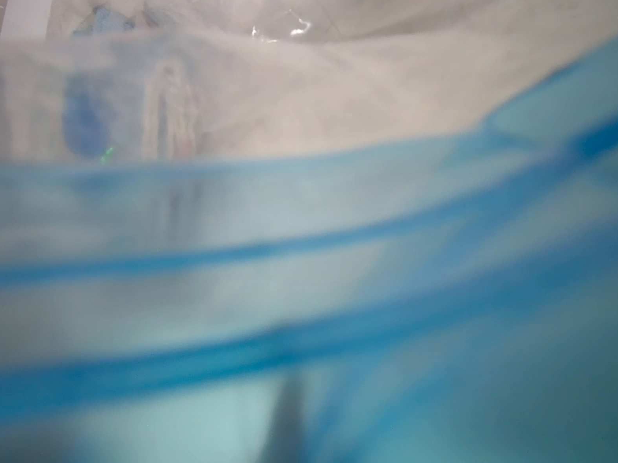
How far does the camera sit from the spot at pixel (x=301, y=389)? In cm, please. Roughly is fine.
13 centimetres
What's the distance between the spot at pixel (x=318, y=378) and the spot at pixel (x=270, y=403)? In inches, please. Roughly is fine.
1 inch
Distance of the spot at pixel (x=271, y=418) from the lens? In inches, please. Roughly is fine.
5 inches
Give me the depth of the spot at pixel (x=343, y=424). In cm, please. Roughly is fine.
12 centimetres
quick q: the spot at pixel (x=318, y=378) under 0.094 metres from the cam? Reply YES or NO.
NO
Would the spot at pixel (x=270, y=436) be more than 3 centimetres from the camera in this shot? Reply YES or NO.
YES
